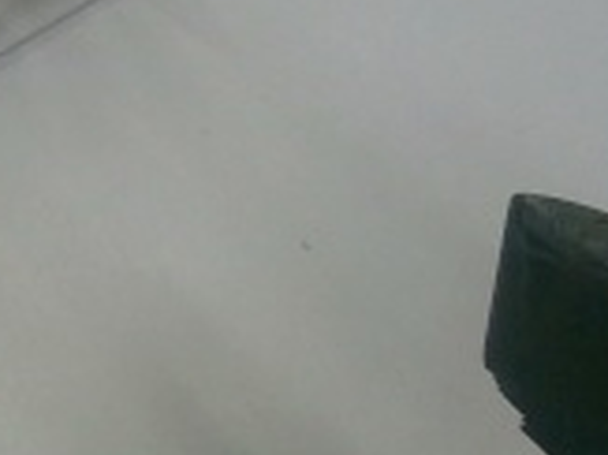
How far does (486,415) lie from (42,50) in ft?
0.497

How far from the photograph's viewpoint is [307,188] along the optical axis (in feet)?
0.673

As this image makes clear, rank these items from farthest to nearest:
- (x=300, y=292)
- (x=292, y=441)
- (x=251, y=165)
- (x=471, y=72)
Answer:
(x=471, y=72) > (x=251, y=165) > (x=300, y=292) > (x=292, y=441)

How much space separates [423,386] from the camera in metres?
0.177

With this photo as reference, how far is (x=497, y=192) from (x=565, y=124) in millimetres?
30

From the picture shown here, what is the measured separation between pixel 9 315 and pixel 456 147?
119 mm

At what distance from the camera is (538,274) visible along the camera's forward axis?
0.095 m

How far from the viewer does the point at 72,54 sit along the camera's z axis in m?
0.226

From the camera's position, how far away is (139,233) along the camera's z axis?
0.632 ft

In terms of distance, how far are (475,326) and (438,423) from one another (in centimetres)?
2.5

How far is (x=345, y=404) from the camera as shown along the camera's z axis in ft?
0.566

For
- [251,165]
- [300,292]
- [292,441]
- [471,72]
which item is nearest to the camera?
[292,441]

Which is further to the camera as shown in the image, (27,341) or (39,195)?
(39,195)

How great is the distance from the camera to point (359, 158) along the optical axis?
212 millimetres

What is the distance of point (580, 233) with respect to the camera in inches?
3.61

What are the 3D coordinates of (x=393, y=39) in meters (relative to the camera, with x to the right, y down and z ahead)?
(0.024, -0.053, 0.239)

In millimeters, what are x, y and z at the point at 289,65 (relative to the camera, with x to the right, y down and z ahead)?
(-5, -45, 230)

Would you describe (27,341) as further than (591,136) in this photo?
No

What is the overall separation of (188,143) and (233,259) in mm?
38

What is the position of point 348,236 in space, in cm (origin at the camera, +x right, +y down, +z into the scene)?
(1.0, 0.2, 19.8)

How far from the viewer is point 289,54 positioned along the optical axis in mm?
233

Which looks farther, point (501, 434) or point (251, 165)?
point (251, 165)

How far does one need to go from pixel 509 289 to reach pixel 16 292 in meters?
0.120
